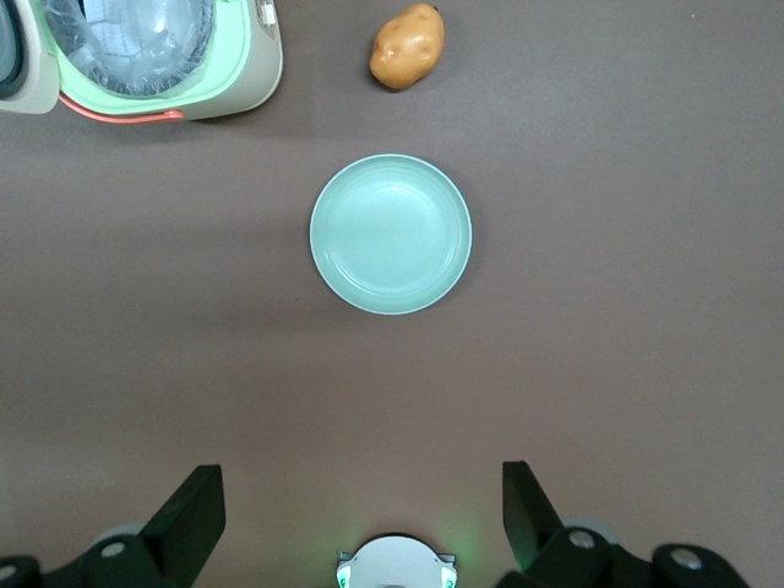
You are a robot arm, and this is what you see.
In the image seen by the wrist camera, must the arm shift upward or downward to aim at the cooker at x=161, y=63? Up
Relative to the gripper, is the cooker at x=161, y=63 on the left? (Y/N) Y
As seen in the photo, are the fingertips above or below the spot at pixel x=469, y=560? Above
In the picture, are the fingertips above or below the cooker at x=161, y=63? Below
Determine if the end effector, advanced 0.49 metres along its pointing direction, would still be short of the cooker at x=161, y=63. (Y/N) N
